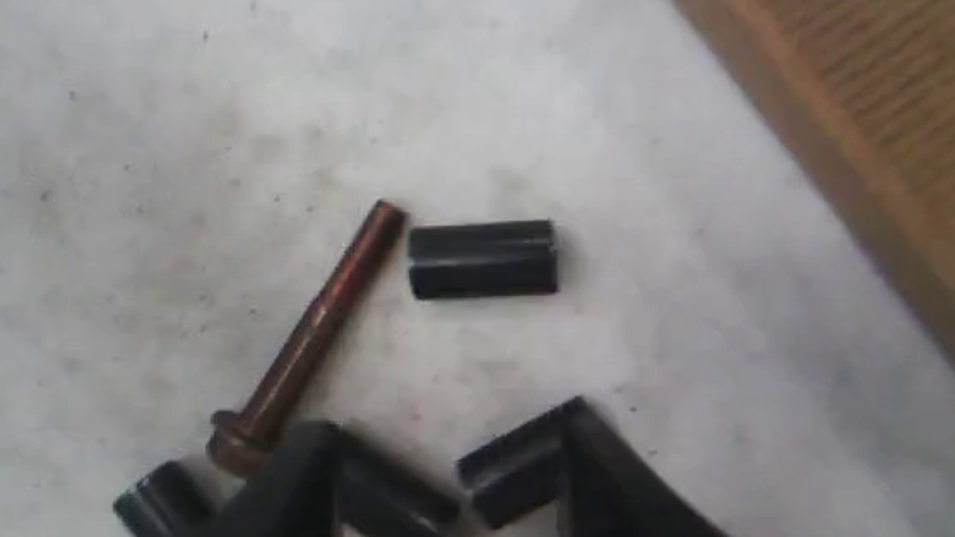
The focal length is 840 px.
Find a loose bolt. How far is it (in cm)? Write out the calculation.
Location: (308, 337)
Edges: (218, 465), (408, 214)
Apparent size = √((408 - 218)² + (465 - 214)²) = 315 px
Real size ≈ 7.4 cm
Depth = focal length × real size / apparent size = 840 × 7.4 / 315 = 19.7 cm
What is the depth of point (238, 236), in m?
0.212
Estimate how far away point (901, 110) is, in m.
0.196
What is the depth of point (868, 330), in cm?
19.6
